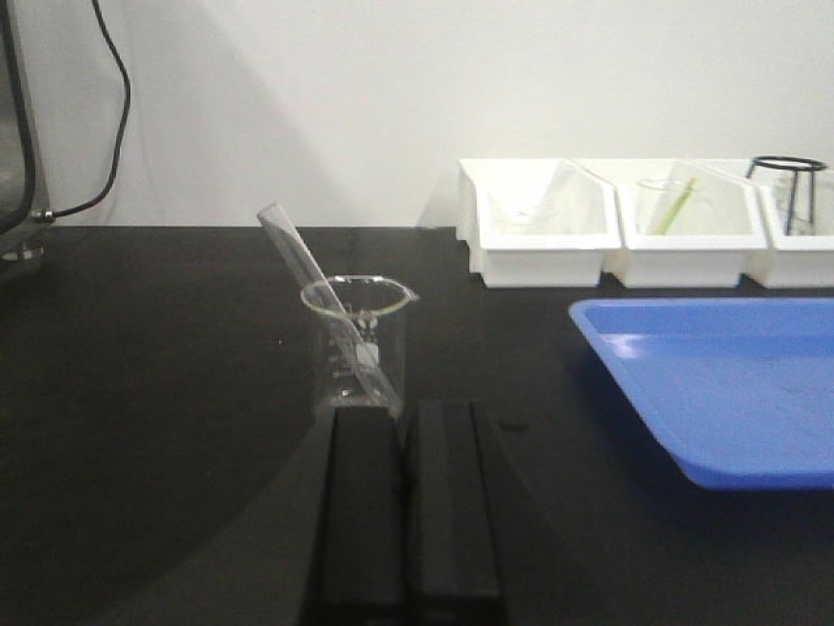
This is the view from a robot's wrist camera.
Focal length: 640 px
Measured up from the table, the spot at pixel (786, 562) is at 0 mm.
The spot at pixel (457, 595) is 210 mm above the table.
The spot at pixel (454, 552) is 209 mm above the table.
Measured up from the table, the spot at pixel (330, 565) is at 206 mm.
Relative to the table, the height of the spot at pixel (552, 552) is 209 mm.
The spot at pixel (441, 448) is 208 mm above the table.
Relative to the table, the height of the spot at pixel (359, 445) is 207 mm.
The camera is 268 mm above the table.
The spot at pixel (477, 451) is 207 mm above the table.
